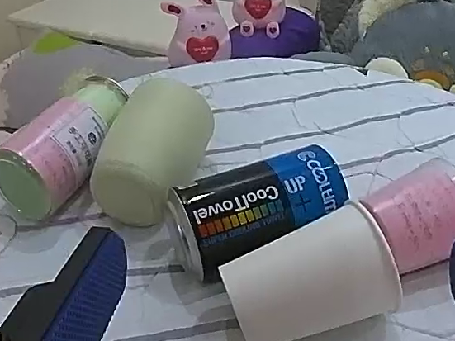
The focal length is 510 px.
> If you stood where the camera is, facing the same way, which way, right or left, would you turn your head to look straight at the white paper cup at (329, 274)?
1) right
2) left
1
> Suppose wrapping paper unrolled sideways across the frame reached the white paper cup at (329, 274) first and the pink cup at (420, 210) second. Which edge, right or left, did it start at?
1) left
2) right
1
